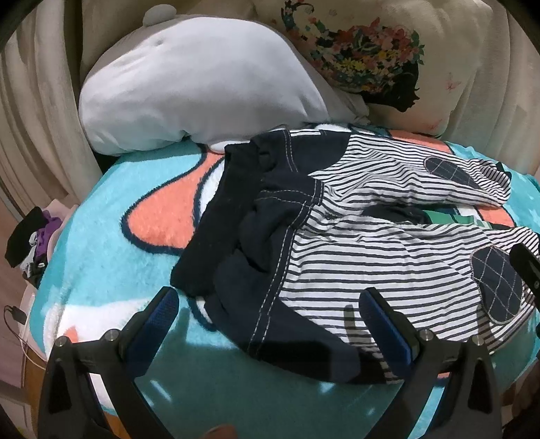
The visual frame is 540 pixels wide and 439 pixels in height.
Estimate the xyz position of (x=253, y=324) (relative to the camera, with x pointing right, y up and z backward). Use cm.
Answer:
(-0.9, -5.9, -10.9)

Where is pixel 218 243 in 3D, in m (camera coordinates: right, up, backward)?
(-0.035, -0.016, -0.141)

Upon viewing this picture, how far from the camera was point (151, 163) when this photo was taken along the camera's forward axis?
0.26 meters

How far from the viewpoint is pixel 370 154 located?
0.23 meters

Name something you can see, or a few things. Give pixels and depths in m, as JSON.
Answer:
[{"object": "turquoise blanket", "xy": [107, 267], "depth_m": 0.149}, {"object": "white-grey plush pillow", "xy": [201, 82], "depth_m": 0.194}]

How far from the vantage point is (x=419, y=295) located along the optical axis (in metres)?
0.12

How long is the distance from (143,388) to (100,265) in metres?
0.12

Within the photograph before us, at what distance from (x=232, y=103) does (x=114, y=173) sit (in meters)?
0.20

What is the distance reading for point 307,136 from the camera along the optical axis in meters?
0.24

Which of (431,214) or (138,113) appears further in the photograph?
(138,113)

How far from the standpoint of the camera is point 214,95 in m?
0.21

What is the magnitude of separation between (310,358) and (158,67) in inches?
12.25

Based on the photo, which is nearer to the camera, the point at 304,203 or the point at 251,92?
the point at 304,203

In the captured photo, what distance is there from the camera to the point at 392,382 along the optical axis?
0.09 m

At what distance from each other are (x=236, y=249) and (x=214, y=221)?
0.095 feet

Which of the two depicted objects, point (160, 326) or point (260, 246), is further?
point (260, 246)

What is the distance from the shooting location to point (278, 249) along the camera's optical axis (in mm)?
142

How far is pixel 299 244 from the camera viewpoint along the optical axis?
15.1 cm
